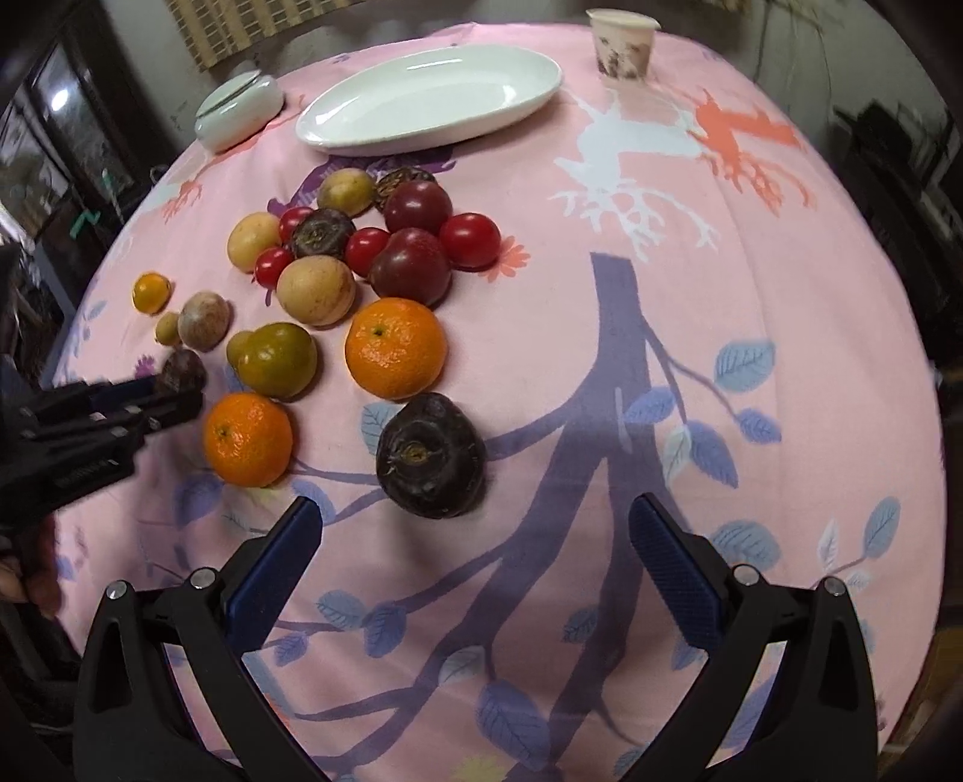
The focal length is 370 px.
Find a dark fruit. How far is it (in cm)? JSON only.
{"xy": [429, 465], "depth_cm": 13.6}
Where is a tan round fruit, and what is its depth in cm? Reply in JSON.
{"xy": [316, 289], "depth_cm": 16.2}
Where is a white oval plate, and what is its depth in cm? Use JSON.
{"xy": [452, 93], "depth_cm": 27.8}
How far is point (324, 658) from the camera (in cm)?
12.6
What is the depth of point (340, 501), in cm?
15.6
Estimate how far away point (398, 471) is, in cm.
13.8
